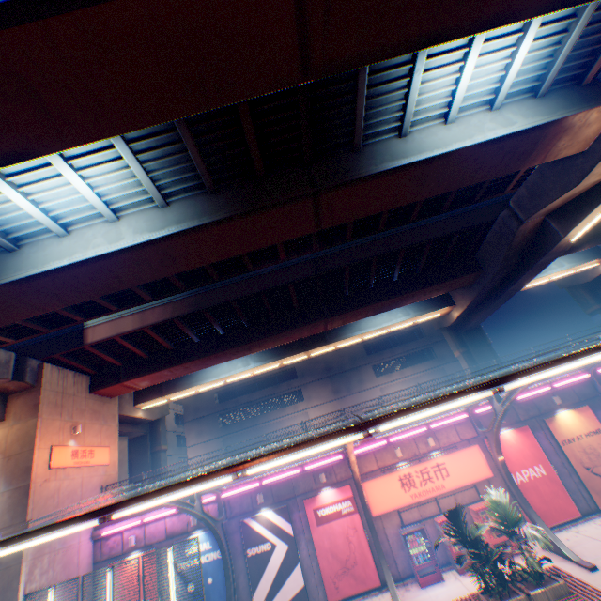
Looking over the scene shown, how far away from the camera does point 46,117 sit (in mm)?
6250

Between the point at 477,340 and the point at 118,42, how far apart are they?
3125 centimetres

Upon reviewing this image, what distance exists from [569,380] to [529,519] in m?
7.62

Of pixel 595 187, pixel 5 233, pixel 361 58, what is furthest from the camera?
pixel 595 187

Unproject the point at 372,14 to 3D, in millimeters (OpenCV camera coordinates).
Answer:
(1509, -6007, 6312)

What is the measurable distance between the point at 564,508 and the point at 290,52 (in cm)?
2222

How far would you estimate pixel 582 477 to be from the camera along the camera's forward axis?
15367 mm

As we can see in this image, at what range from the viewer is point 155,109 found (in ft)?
21.9

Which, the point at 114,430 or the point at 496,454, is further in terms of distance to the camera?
the point at 114,430

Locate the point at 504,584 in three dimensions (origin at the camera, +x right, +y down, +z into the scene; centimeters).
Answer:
(658, 915, 968)

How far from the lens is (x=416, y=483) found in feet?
52.1

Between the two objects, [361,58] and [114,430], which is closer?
[361,58]

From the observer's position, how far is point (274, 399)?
3994cm

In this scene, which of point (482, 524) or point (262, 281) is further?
point (262, 281)

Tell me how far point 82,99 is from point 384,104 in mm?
8429

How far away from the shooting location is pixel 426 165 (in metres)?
10.5

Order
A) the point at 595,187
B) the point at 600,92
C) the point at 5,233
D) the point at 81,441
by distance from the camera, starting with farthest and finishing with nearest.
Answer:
the point at 81,441 > the point at 595,187 > the point at 600,92 > the point at 5,233

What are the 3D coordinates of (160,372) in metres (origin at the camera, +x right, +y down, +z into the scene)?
(-9.25, 4.73, 19.80)

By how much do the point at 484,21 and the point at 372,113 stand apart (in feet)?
11.3

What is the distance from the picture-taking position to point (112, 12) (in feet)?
17.1

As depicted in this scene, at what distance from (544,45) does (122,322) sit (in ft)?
72.2

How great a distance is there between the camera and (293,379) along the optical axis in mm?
39781

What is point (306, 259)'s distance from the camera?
714 inches
